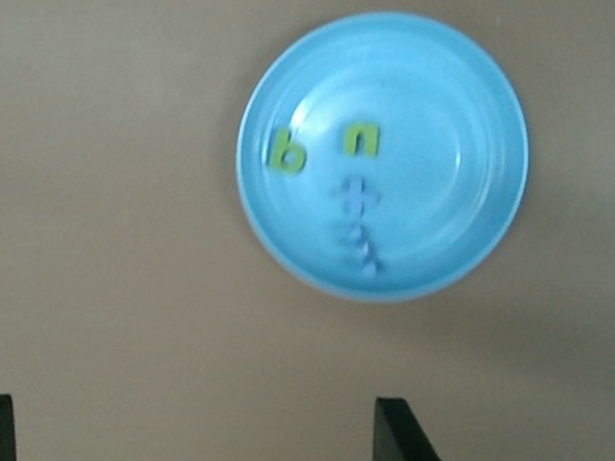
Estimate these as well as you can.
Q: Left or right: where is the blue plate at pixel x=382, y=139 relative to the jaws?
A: right
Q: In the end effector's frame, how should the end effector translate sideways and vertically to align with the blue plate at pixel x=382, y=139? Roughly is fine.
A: 0.12 m right, 0.08 m up
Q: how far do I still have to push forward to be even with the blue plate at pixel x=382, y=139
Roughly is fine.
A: 0.29 m
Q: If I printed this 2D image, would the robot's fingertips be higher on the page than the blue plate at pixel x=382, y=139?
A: no
